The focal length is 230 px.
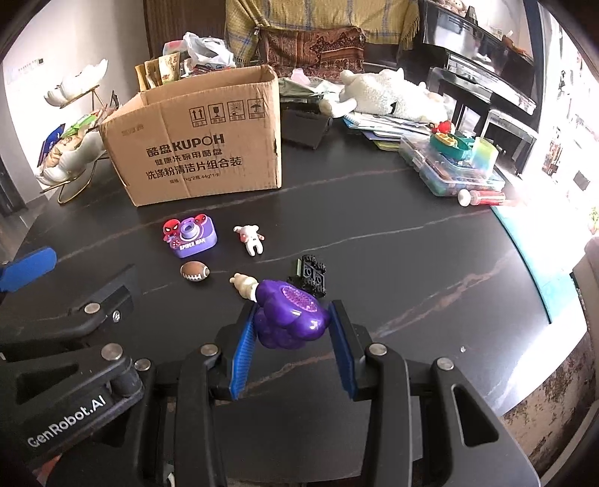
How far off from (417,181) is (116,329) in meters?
0.468

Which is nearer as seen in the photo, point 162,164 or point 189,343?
point 189,343

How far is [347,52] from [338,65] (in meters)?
0.122

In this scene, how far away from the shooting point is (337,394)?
6.09 inches

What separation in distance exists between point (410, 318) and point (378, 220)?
0.426 feet

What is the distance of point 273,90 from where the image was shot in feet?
0.664

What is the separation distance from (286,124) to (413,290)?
0.366 meters

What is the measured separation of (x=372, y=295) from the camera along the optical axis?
0.692ft

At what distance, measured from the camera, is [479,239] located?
0.251 m

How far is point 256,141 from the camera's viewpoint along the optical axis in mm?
247

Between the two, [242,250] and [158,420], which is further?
[242,250]

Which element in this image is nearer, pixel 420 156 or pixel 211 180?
pixel 211 180

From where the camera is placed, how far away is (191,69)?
3.500ft

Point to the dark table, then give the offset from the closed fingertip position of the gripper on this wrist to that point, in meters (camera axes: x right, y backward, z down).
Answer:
(412,262), offset (0.132, -0.103, -0.015)

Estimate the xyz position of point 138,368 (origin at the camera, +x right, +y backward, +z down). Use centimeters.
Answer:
(-5.6, -6.0, 4.5)

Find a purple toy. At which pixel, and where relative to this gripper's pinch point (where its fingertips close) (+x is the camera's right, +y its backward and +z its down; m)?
[290, 317], offset (-0.002, 0.034, -0.005)

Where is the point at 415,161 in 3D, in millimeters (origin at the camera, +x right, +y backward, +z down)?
(211, -340, -143)

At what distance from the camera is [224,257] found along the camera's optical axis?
0.794 ft

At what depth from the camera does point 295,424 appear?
0.457ft
